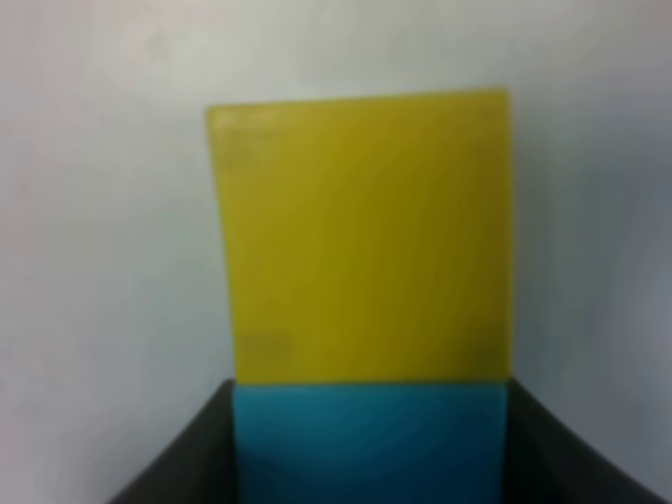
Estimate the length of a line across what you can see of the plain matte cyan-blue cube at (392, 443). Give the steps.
Physical size: about 4.5 cm
Edge pixels: (235, 443), (504, 443)
Size in the image = 504 - 235 = 269 px
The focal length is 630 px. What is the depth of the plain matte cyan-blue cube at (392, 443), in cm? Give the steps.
Distance from the camera = focal length * physical size / size in the image = 630 * 4.5 / 269 = 10.5 cm
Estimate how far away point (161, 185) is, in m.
0.12
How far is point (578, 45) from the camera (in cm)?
12.1
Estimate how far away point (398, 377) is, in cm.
10.3
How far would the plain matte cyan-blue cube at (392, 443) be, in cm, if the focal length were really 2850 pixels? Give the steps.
Distance from the camera = focal length * physical size / size in the image = 2850 * 4.5 / 269 = 47.7 cm
